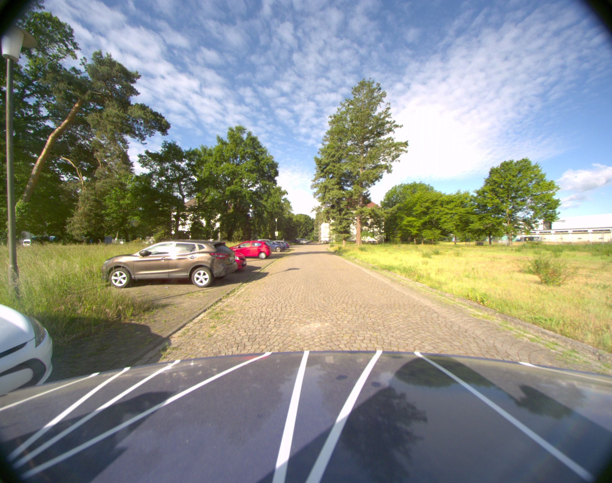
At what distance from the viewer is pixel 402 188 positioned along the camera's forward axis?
61.9 m

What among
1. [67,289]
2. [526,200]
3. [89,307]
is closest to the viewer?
[89,307]

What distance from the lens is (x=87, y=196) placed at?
67.8ft

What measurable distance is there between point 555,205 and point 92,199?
4829 centimetres

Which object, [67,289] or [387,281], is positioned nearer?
[67,289]

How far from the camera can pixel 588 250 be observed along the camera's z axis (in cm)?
1919

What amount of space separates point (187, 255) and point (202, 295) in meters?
2.00

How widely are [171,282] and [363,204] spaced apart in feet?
128

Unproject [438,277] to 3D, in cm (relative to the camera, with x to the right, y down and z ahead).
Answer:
(510, 132, 836)

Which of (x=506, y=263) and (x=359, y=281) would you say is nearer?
(x=359, y=281)

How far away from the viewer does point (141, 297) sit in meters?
6.46

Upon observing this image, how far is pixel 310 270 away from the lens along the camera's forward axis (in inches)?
443

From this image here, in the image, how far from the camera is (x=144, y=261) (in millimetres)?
6966

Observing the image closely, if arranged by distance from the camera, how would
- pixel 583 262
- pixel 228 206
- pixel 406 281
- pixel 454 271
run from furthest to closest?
pixel 228 206
pixel 583 262
pixel 454 271
pixel 406 281

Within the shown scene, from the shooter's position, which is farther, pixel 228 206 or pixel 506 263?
pixel 228 206

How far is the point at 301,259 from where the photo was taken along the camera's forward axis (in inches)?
690

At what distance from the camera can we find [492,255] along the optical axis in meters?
18.1

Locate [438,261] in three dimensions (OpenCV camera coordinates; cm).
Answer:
(887, 117, 1454)

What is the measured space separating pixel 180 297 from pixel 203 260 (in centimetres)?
128

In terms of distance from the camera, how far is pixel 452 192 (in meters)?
41.7

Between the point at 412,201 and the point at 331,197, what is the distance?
65.0 feet

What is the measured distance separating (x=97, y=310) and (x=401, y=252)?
915 inches

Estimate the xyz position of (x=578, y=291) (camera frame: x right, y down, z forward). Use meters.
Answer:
(8.19, 1.43, 6.50)
